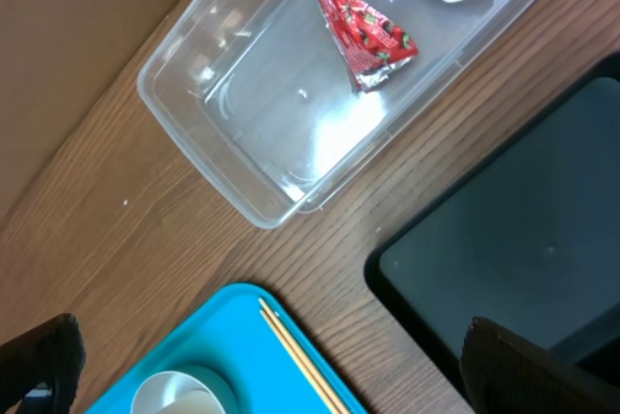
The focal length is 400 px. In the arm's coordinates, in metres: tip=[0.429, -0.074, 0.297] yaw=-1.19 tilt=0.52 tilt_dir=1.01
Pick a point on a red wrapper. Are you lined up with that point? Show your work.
Red wrapper: at (376, 46)
Where the gripper would land: (372, 222)
Offset right in the picture ≈ 0.005 m
Offset up in the picture ≈ 0.162 m
Picture right, in the arm's axes = (cos(yaw), sin(yaw)) = (cos(-1.19), sin(-1.19)) = (0.372, -0.928)
Picture up, in the arm's axes = (-sin(yaw), cos(yaw)) = (0.928, 0.372)
Move = offset right · picture right + offset up · picture up = 0.005 · (0.372, -0.928) + 0.162 · (0.928, 0.372) = (0.152, 0.056) m
Goal = tip + move = (0.429, -0.074) + (0.152, 0.056) = (0.581, -0.018) m
Distance to move = √(0.152² + 0.056²) = 0.162 m
Lined up (within 0.02 m)? 0.162 ≥ 0.02, so no
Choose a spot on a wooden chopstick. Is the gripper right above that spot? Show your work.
Wooden chopstick: at (311, 371)
Where the gripper would land: (372, 222)
Offset right in the picture ≈ -0.057 m
Offset up in the picture ≈ -0.153 m
Picture right, in the arm's axes = (cos(yaw), sin(yaw)) = (cos(-1.19), sin(-1.19)) = (0.372, -0.928)
Picture up, in the arm's axes = (-sin(yaw), cos(yaw)) = (0.928, 0.372)
Move = offset right · picture right + offset up · picture up = -0.057 · (0.372, -0.928) + (-0.153) · (0.928, 0.372) = (-0.163, -0.004) m
Goal = tip + move = (0.429, -0.074) + (-0.163, -0.004) = (0.266, -0.078) m
Distance to move = √((-0.163)² + (-0.004)²) = 0.163 m
Lined up (within 0.02 m)? 0.163 ≥ 0.02, so no
